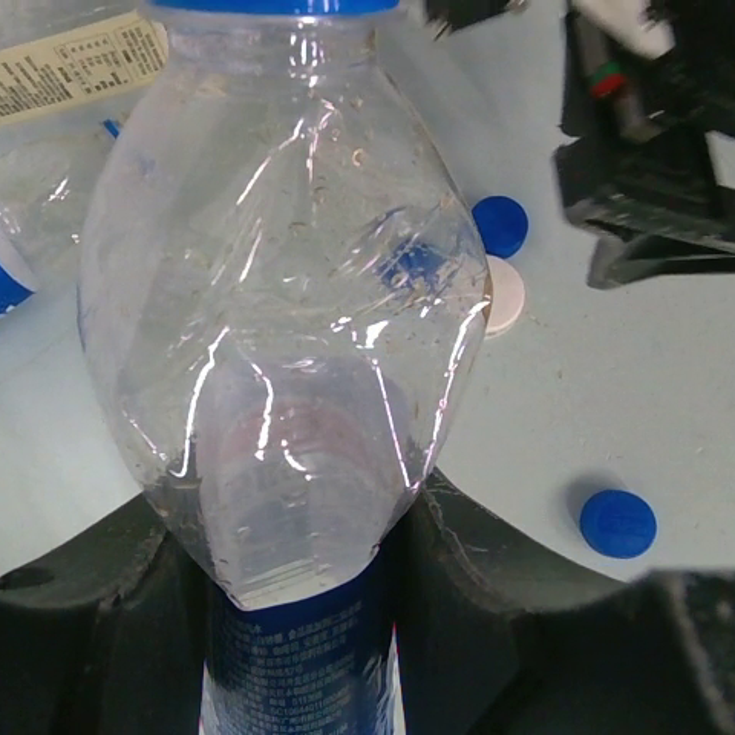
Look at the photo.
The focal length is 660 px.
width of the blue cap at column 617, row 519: 0.033 meters
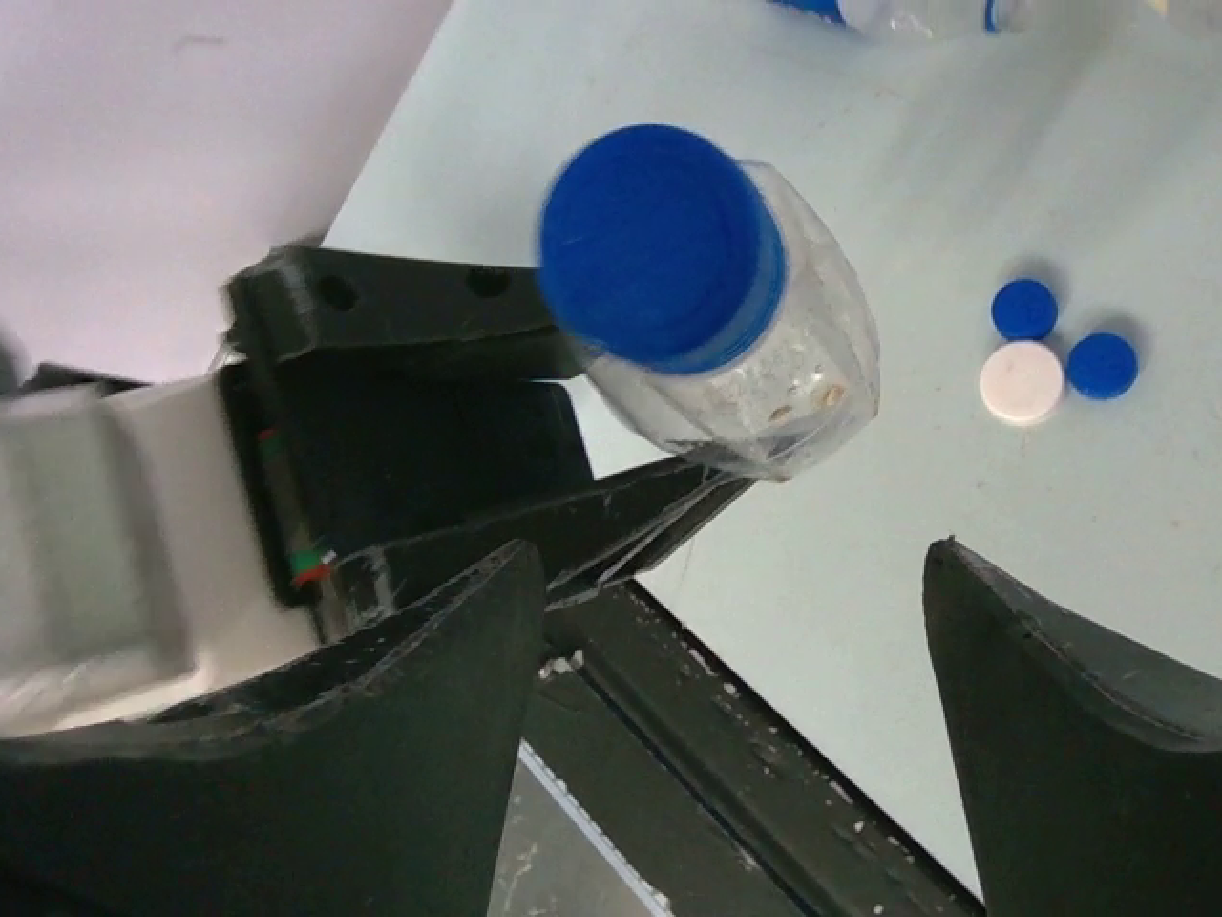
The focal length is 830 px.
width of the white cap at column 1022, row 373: 0.039 meters
